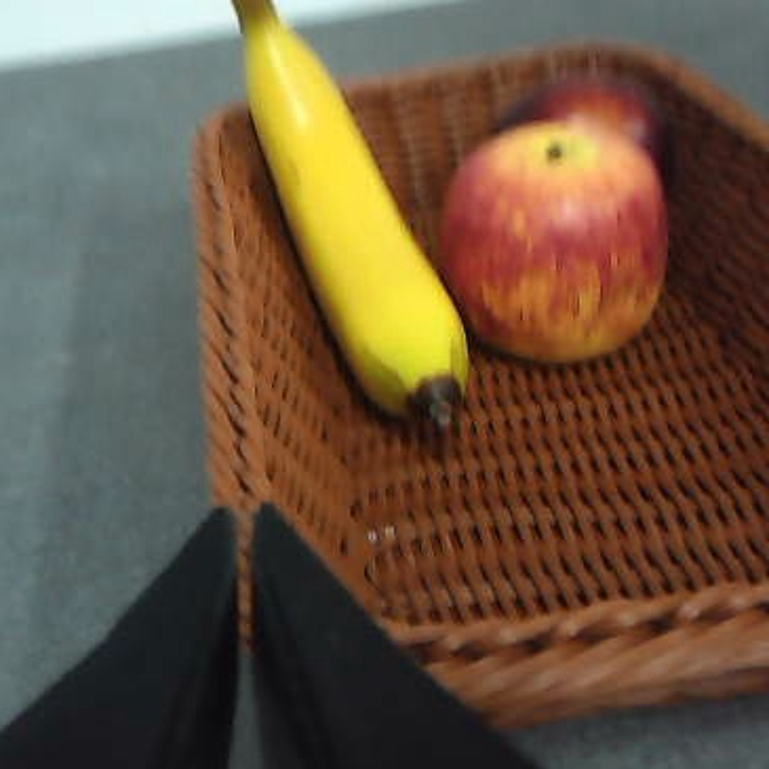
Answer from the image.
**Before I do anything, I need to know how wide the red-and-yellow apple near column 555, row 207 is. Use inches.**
2.6 in

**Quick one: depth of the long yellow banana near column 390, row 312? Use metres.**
0.275 m

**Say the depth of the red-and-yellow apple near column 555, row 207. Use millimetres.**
278 mm

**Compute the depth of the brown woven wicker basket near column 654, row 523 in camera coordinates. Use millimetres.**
252 mm

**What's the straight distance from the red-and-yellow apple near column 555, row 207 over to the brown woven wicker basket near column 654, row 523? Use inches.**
3.6 in

